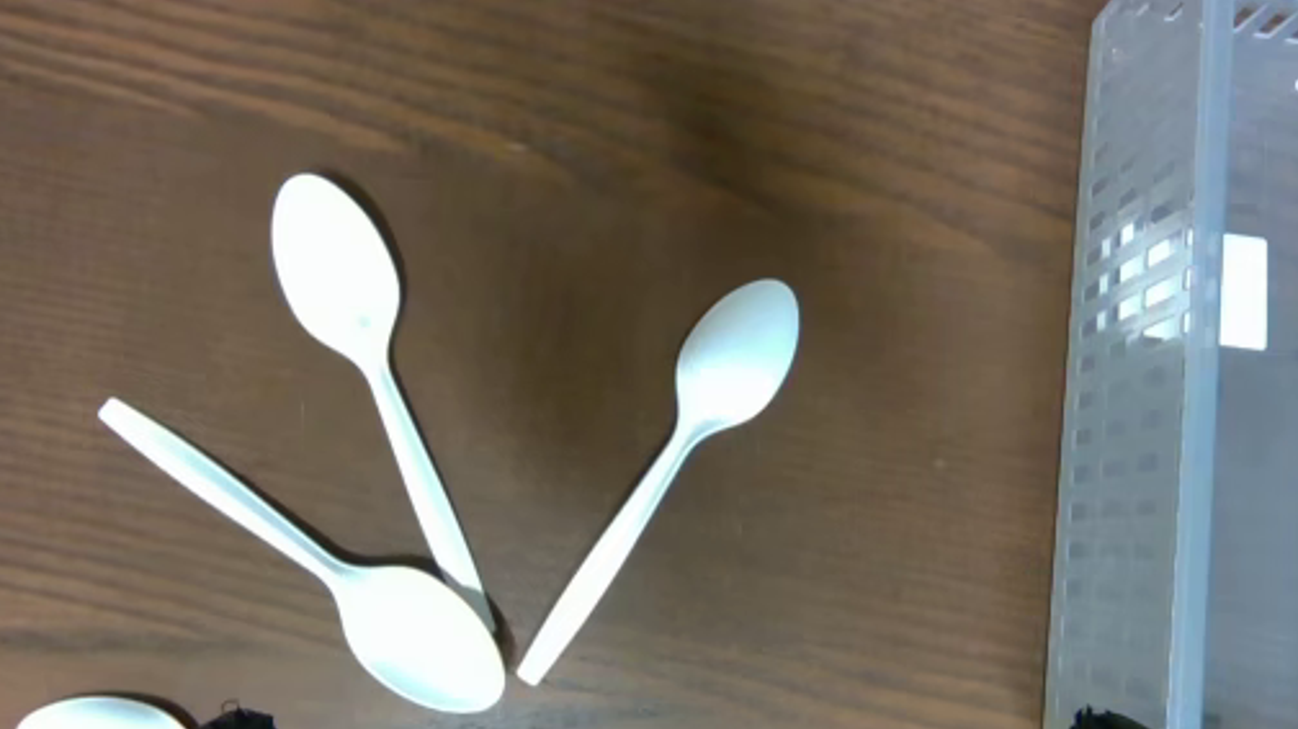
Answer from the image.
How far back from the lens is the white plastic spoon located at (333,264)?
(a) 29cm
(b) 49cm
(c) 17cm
a
